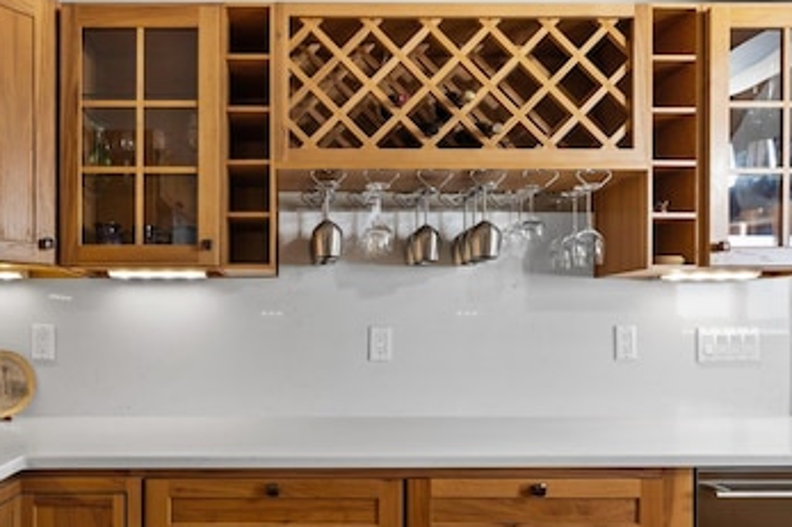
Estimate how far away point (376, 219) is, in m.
2.336
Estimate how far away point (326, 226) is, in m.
2.334
